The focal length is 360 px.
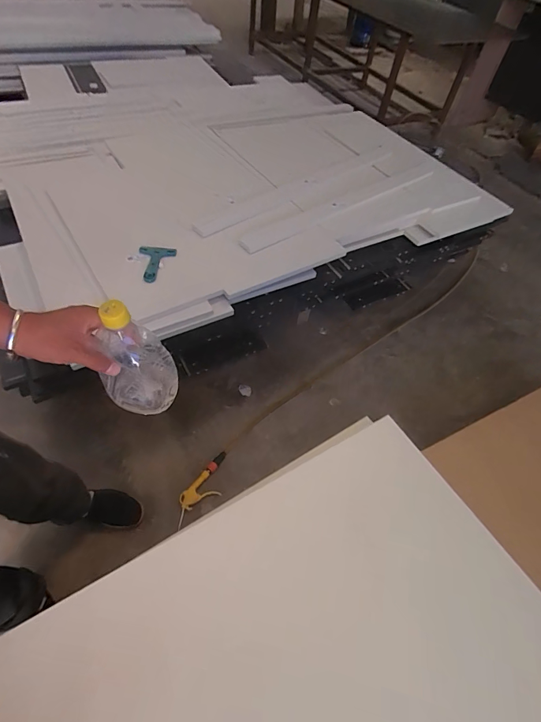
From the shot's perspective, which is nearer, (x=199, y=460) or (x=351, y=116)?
(x=199, y=460)

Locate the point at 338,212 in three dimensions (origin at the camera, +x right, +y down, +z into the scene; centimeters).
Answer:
(22.1, -48.1, 119.2)

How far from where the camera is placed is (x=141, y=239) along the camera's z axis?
1059 mm

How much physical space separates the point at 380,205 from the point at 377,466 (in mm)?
950

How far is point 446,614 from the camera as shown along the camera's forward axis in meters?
0.53

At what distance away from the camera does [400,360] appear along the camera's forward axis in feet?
4.83

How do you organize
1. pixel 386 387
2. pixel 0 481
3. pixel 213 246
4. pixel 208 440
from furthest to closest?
pixel 386 387 → pixel 208 440 → pixel 213 246 → pixel 0 481

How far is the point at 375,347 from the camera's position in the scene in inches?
58.49

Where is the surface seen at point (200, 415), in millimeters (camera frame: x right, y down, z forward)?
(-241, 189, 1243)

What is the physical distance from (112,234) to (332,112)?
1.39 metres

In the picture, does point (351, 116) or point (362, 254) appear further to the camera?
point (351, 116)

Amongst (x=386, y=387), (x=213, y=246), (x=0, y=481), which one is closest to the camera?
(x=0, y=481)

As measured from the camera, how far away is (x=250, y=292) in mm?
1027

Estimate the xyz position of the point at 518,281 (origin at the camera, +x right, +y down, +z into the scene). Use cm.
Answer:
(125.9, -40.2, 184.8)

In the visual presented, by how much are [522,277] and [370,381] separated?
1137 mm

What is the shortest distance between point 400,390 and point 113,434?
1040mm

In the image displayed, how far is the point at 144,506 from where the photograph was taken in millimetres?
1068

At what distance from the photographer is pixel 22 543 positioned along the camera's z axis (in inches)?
39.24

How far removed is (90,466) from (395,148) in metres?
1.63

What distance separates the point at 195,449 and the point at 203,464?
6.2 cm

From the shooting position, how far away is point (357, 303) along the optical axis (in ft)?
4.83

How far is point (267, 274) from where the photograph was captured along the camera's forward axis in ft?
3.48

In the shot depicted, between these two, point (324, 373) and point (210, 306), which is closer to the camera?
point (210, 306)
